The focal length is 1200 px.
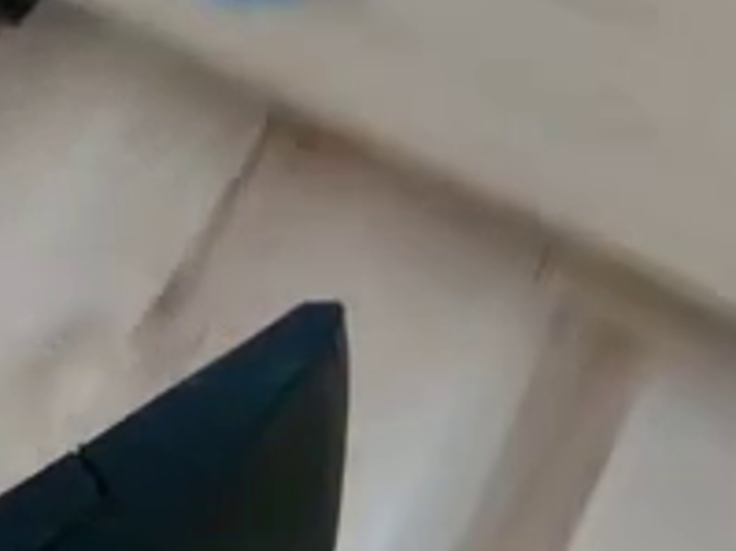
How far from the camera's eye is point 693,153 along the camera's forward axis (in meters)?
0.304

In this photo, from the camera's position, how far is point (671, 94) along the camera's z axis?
31.0 cm

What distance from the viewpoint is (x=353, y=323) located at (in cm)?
33.9

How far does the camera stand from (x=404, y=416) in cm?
33.0

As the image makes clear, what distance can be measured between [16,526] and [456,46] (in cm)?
26.1

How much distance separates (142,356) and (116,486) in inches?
10.57

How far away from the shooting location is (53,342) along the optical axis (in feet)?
1.114

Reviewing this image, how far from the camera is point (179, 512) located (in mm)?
70

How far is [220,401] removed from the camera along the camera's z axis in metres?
0.086

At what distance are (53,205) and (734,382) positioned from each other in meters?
0.199

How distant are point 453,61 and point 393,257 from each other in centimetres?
6.1

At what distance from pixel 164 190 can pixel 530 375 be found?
0.118 metres

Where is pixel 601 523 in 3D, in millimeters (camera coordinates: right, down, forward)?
(62, 65, 320)

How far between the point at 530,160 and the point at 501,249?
0.046 meters

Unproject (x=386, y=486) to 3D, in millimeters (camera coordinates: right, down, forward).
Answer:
(6, 55, 325)

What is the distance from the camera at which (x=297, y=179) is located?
353 millimetres

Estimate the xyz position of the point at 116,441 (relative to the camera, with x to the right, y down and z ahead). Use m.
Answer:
(-0.016, 0.010, 0.080)

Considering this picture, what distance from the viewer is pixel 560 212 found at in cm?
30.0
